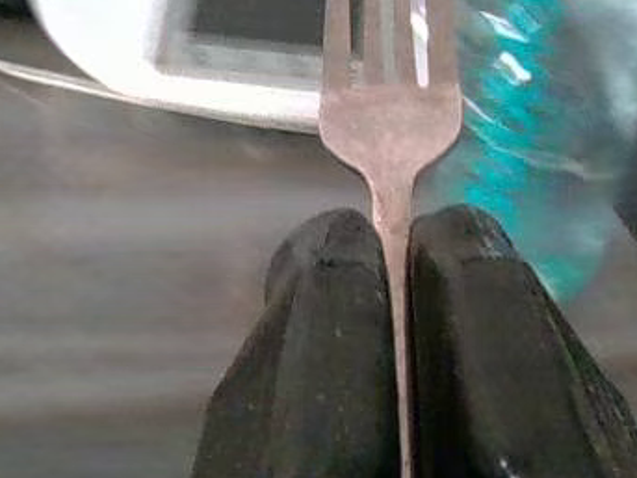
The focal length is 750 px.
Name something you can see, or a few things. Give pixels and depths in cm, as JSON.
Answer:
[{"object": "metal fork", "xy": [389, 88], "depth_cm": 12.5}]

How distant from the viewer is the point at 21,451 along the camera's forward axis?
206 mm

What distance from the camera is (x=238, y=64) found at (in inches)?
14.44

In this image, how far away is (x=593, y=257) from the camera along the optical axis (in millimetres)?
266

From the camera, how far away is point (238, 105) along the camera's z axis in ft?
1.192

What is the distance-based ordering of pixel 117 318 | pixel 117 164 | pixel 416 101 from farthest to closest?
1. pixel 117 164
2. pixel 117 318
3. pixel 416 101

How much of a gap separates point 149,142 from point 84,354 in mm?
160

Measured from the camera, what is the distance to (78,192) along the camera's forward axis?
1.075 ft

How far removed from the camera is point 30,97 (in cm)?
41.3

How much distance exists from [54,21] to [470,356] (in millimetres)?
364

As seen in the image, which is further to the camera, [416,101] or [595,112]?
[595,112]

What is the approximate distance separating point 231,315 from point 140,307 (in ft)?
0.102

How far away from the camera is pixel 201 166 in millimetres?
356

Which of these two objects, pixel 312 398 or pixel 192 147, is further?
pixel 192 147

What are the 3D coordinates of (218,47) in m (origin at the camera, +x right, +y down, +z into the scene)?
(-0.049, -0.094, 0.369)

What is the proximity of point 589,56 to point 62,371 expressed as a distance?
0.184 meters

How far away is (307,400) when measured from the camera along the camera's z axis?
0.062 metres

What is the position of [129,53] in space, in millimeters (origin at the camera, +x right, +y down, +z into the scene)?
(-93, -92, 372)
